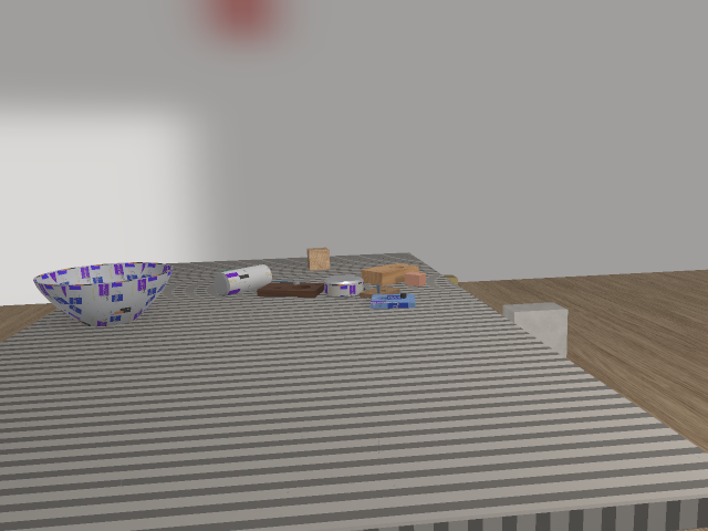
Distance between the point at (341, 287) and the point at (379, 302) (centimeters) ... 12.6 centimetres
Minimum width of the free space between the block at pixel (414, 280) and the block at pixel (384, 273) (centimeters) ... 2.8 centimetres
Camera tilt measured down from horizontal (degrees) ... 9 deg
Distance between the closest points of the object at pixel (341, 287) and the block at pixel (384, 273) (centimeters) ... 7.4 centimetres
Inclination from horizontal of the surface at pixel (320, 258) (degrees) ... 90 deg
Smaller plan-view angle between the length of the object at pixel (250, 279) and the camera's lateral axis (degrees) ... 51 deg
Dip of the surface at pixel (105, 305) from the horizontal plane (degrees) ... 51 deg
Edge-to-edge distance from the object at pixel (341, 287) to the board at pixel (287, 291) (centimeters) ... 1.3 centimetres
